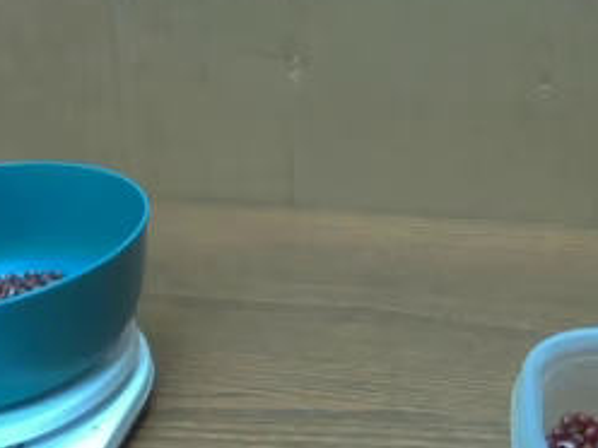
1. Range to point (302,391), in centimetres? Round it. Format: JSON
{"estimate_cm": 42}
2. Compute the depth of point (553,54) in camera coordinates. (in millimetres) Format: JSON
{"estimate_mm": 553}
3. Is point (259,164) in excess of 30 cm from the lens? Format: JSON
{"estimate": true}
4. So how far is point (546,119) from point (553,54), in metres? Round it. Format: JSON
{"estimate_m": 0.05}
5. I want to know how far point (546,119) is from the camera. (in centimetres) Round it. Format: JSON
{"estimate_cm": 57}
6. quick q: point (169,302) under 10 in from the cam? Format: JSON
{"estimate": false}
